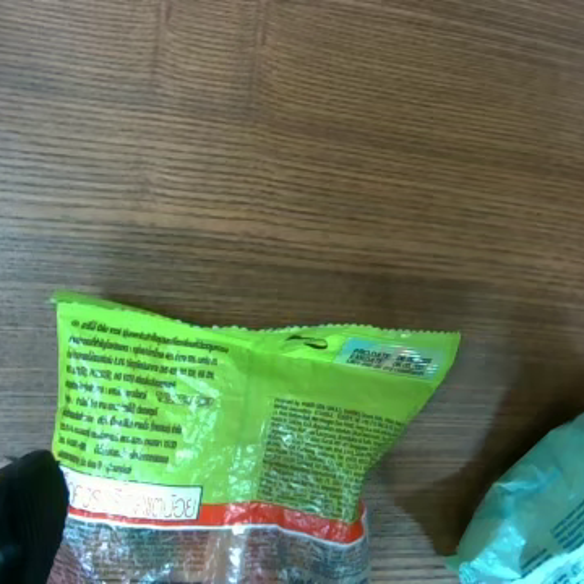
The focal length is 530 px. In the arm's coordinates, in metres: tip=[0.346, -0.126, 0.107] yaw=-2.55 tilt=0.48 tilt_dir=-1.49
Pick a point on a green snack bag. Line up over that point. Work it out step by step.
Green snack bag: at (229, 424)
Spot straight below the gripper: (263, 379)
Gap right in the image ≈ -0.011 m
Gap up in the image ≈ -0.015 m
Image right, in the arm's axes = (cos(yaw), sin(yaw)) = (cos(-2.55), sin(-2.55)) = (-0.830, -0.558)
Image up, in the arm's axes = (-sin(yaw), cos(yaw)) = (0.558, -0.830)
Move = gap right × image right + gap up × image up = -0.011 × (-0.830, -0.558) + (-0.015) × (0.558, -0.830) = (0.001, 0.019) m
New position = tip + move = (0.346, -0.126) + (0.001, 0.019) = (0.347, -0.107) m
Length of the move = √(0.001² + 0.019²) = 0.019 m
Lined up already (within 0.02 m)? 0.019 < 0.02, so yes
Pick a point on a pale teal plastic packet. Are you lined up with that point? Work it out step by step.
Pale teal plastic packet: at (529, 542)
Spot straight below the gripper: (263, 379)
Gap right in the image ≈ 0.108 m
Gap up in the image ≈ -0.072 m
Image right, in the arm's axes = (cos(yaw), sin(yaw)) = (cos(-2.55), sin(-2.55)) = (-0.830, -0.558)
Image up, in the arm's axes = (-sin(yaw), cos(yaw)) = (0.558, -0.830)
Move = gap right × image right + gap up × image up = 0.108 × (-0.830, -0.558) + (-0.072) × (0.558, -0.830) = (-0.130, -0.001) m
New position = tip + move = (0.346, -0.126) + (-0.130, -0.001) = (0.216, -0.127) m
Length of the move = √((-0.130)² + (-0.001)²) = 0.130 m
Lined up (within 0.02 m)? 0.130 ≥ 0.02, so no
